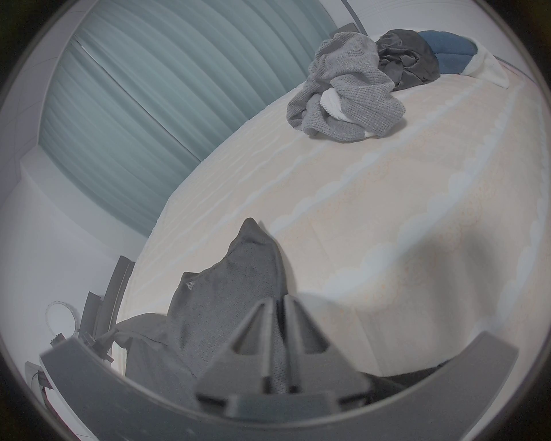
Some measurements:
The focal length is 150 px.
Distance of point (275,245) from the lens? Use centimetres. 12.3 centimetres
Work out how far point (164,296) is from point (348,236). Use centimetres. 31.8 centimetres
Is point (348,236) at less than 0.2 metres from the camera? Yep
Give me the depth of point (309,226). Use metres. 0.123 metres
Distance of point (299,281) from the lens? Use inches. 4.0 inches
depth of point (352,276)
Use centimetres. 8.3 centimetres
